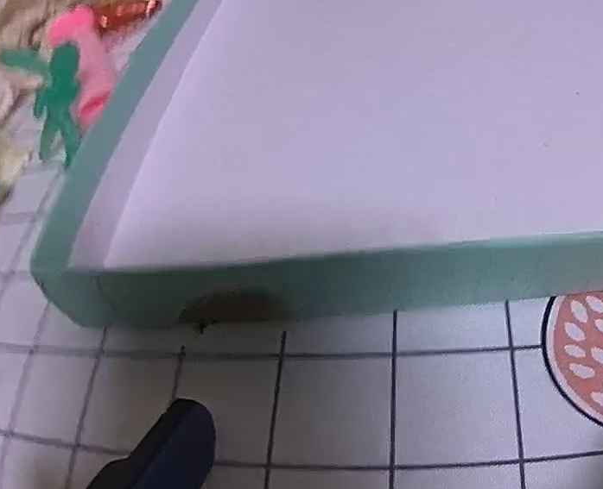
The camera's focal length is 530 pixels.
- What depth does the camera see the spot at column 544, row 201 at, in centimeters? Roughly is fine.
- Maybe 15 centimeters.
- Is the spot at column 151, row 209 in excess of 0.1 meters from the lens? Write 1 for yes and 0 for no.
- 1
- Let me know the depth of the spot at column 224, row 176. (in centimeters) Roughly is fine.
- It's about 18 centimeters away.
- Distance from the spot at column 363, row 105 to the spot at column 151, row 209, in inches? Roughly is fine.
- Close to 3 inches.
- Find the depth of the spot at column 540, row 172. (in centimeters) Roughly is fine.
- Around 15 centimeters.
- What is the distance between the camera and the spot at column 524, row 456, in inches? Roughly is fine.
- I'd say 4 inches.
